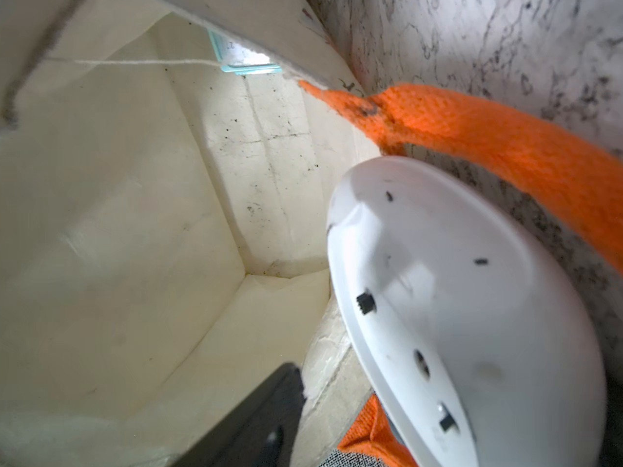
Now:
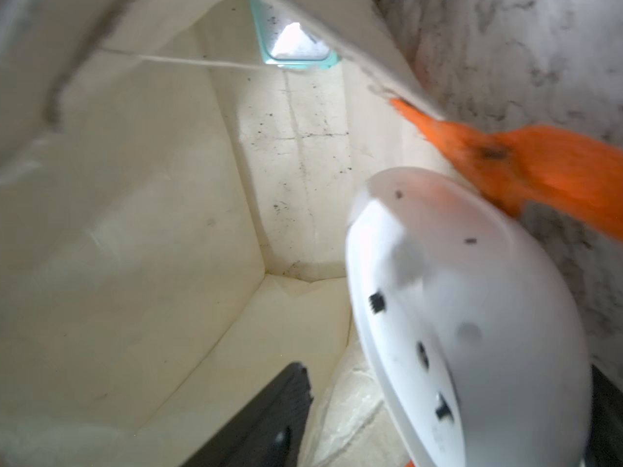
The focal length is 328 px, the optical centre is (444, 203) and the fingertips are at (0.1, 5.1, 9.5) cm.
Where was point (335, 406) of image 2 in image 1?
[306, 373]
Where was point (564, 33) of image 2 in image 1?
[435, 12]
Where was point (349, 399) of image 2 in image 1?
[316, 364]
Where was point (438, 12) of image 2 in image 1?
[360, 8]
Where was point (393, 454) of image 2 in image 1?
[352, 402]
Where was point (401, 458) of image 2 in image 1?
[359, 404]
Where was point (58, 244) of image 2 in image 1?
[35, 252]
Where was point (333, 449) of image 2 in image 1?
[306, 411]
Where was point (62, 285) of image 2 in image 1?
[43, 291]
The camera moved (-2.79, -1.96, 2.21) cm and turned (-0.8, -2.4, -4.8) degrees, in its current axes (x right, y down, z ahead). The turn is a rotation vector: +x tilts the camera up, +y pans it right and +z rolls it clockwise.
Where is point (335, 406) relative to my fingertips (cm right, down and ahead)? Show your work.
Same point in image 1: (306, 373)
Lens distortion: small
Without the rotation = (306, 373) rotated by (0.8, 2.4, 4.8) degrees = (310, 353)
Parallax in y = 353 - 406 = -53 px
Pixels from centre = 353 - 203 = 150 px
Depth = (focal length * move down - pixels from centre * move ahead) / parallax = (328 * (-1.96) - 150 * 2.21) / (-53) = (-642.88 - 331.5) / (-53) = -974.38 / (-53) = 18.4 cm
Right of the camera: about -6.1 cm
Down from the camera: about 10.6 cm
From the fingertips = (right, down, depth) - fingertips = (-6.1, 10.6, 18.4) - (0.1, 5.1, 9.5) = (-6.2, 5.5, 8.9) cm
Between the fingers? no
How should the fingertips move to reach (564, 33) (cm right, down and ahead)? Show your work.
Same point in image 1: (435, 12)
Lens distortion: small
Without the rotation = (435, 12) rotated by (0.8, 2.4, 4.8) degrees = (465, 6)
Parallax in x = 465 - 564 = -99 px
Pixels from centre = 465 - 444 = 21 px
Depth = (focal length * move right - pixels from centre * move ahead) / parallax = (328 * (-2.79) - 21 * 2.21) / (-99) = (-915.12 - 46.41) / (-99) = -961.53 / (-99) = 9.7 cm
Right of the camera: about 3.6 cm
Down from the camera: about -4.7 cm
From the fingertips = (right, down, depth) - fingertips = (3.6, -4.7, 9.7) - (0.1, 5.1, 9.5) = (3.5, -9.8, 0.2) cm
Between the fingers? no
